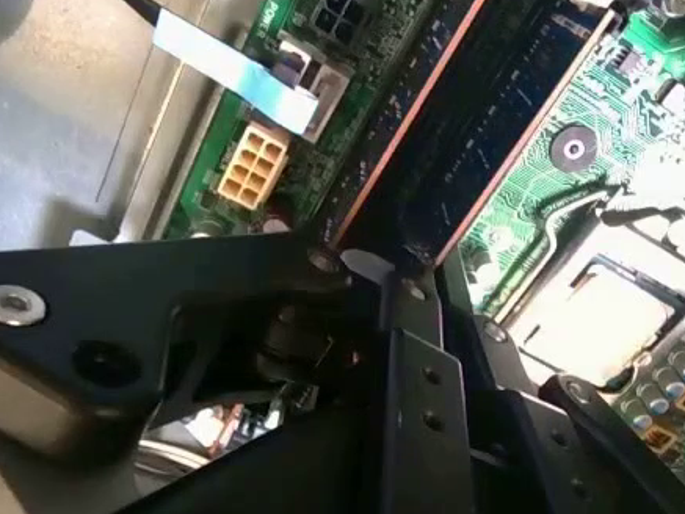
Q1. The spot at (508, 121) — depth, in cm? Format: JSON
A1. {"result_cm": 12.9}

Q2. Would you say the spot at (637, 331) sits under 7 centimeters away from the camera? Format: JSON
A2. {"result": false}

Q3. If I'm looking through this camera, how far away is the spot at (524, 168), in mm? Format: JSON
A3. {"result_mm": 155}

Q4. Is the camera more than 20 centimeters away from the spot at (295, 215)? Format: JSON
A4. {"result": false}

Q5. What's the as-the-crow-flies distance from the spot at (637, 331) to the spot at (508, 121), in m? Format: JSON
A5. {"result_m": 0.082}

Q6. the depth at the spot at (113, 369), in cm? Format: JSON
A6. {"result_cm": 7.2}

